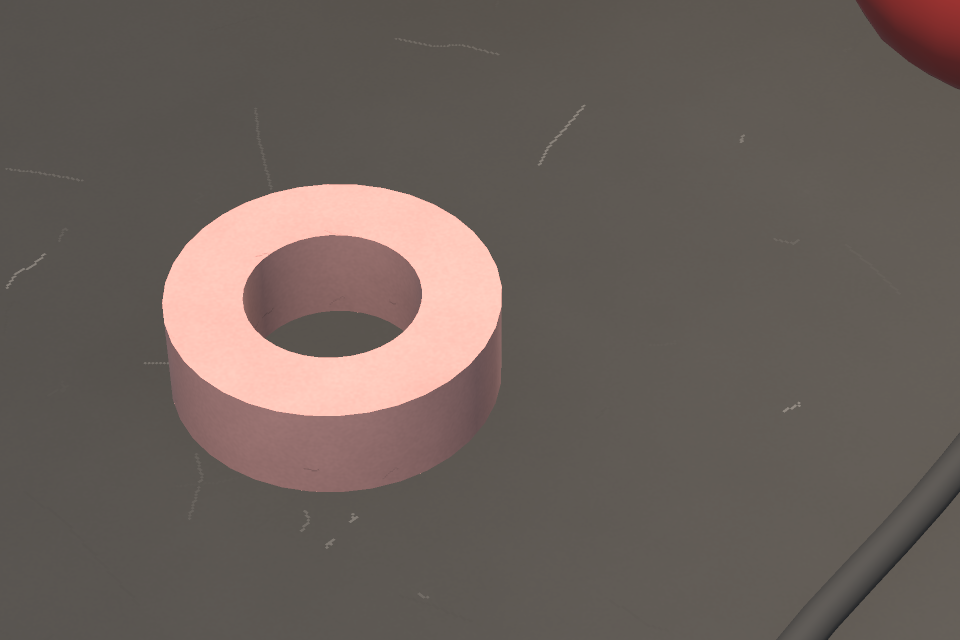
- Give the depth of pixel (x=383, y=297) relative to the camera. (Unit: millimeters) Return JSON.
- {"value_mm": 507}
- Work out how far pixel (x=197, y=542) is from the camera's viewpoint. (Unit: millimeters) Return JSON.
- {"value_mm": 470}
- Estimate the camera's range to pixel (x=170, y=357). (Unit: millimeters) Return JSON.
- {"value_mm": 485}
